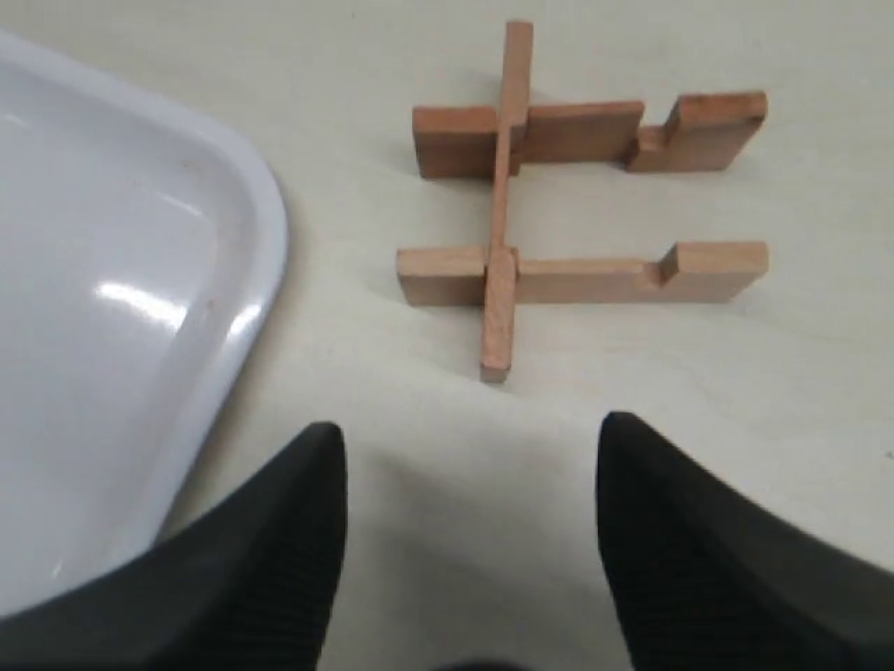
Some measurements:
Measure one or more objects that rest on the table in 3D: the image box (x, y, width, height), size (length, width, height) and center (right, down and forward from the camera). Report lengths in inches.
wooden rack: [397, 21, 371, 361]; [2.9, 2.9, 1.1]; [1.1, -1.0, 6.0] in

